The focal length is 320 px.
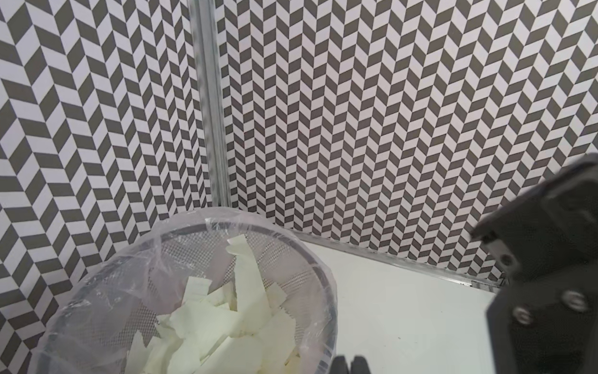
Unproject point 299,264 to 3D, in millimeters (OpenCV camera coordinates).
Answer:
(4, 82, 367)

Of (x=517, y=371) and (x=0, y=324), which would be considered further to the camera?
(x=0, y=324)

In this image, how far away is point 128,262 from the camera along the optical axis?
344mm

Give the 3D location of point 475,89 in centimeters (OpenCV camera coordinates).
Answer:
(31.6, -16.3, 54.0)

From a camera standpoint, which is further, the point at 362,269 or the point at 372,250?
the point at 372,250

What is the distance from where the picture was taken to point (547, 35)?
0.467 meters

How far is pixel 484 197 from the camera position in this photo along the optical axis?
2.087 ft

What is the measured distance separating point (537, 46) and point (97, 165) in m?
0.686

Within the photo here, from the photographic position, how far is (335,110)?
63.7 cm

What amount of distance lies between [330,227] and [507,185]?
401 millimetres

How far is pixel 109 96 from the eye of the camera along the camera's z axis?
0.469 m

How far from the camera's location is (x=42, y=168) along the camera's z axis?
40.9cm

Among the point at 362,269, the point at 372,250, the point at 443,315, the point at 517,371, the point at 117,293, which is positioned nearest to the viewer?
the point at 517,371

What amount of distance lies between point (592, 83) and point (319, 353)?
0.586m

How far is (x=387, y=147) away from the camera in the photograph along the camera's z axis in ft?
2.116

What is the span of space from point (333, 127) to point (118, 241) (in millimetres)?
424

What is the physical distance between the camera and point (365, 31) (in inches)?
21.47

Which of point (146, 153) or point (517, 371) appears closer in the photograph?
point (517, 371)

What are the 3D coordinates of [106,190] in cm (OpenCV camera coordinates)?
(-27.5, 0.5, 50.3)

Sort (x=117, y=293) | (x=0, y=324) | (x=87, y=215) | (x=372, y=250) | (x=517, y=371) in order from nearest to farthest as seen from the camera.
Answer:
1. (x=517, y=371)
2. (x=117, y=293)
3. (x=0, y=324)
4. (x=87, y=215)
5. (x=372, y=250)

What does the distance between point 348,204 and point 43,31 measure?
0.578 metres

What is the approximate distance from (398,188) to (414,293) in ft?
0.679

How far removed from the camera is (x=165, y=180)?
2.041 feet
